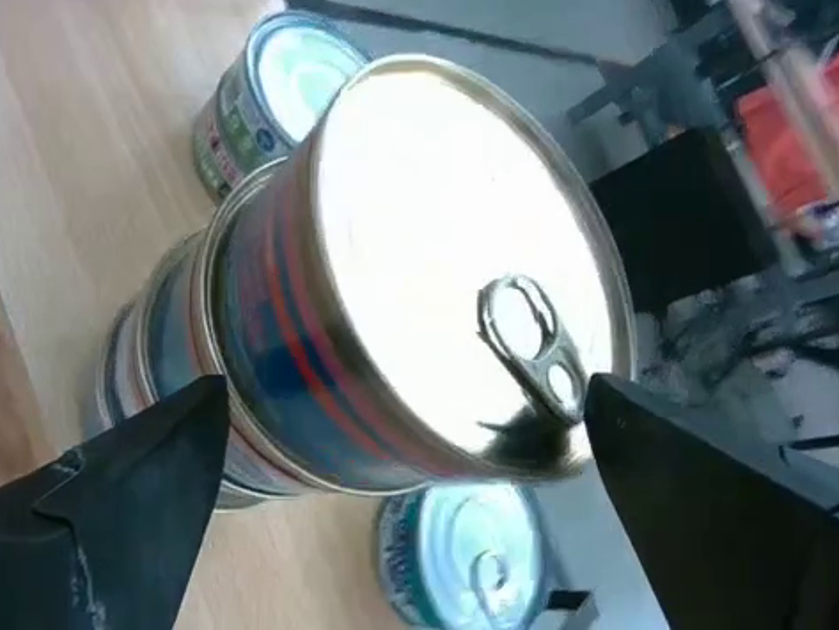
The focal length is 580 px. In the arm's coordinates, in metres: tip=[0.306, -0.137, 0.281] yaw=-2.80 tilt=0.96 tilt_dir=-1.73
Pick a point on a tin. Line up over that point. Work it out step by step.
Tin: at (417, 263)
Where the gripper would land: (421, 408)
Gap right in the picture ~ -0.010 m
Gap up in the picture ~ 0.022 m
Picture right, in the arm's axes = (cos(yaw), sin(yaw)) = (cos(-2.80), sin(-2.80)) = (-0.942, -0.335)
Picture up, in the arm's axes = (-sin(yaw), cos(yaw)) = (0.335, -0.942)
Move = gap right * picture right + gap up * picture up = -0.010 * (-0.942, -0.335) + 0.022 * (0.335, -0.942) = (0.017, -0.017) m
Target = tip + move = (0.306, -0.137) + (0.017, -0.017) = (0.323, -0.154) m
Distance to move = sqrt(0.017**2 + (-0.017)**2) = 0.024 m
Lined up to begin with (within 0.02 m)? 0.024 >= 0.02, so no
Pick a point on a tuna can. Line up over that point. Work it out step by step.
Tuna can: at (284, 78)
Where the gripper would land: (421, 408)
Gap right in the picture ~ 0.002 m
Gap up in the picture ~ 0.162 m
Picture right, in the arm's axes = (cos(yaw), sin(yaw)) = (cos(-2.80), sin(-2.80)) = (-0.942, -0.335)
Picture up, in the arm's axes = (-sin(yaw), cos(yaw)) = (0.335, -0.942)
Move = gap right * picture right + gap up * picture up = 0.002 * (-0.942, -0.335) + 0.162 * (0.335, -0.942) = (0.052, -0.153) m
Target = tip + move = (0.306, -0.137) + (0.052, -0.153) = (0.358, -0.290) m
Distance to move = sqrt(0.052**2 + (-0.153)**2) = 0.162 m
Lined up to begin with (within 0.02 m)? 0.162 >= 0.02, so no
